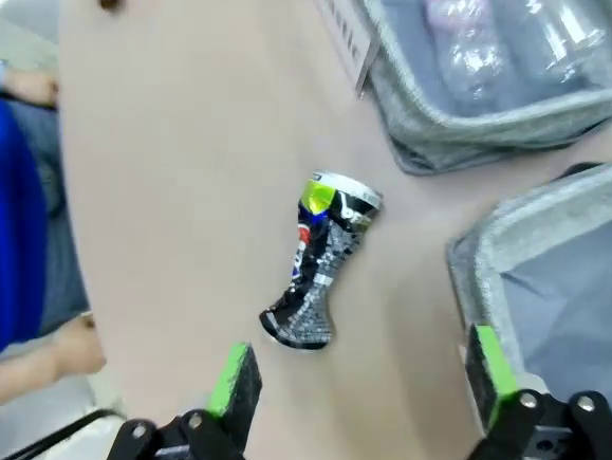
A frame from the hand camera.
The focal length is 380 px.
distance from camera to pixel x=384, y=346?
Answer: 29.6 centimetres or so.
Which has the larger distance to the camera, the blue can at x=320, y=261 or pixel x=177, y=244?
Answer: Farther: pixel x=177, y=244
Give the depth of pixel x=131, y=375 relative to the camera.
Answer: 34.8 centimetres or so.
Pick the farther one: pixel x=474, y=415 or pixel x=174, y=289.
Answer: Pixel x=174, y=289 is deeper.
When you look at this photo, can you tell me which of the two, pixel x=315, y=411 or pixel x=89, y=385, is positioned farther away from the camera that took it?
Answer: Pixel x=89, y=385 is deeper.
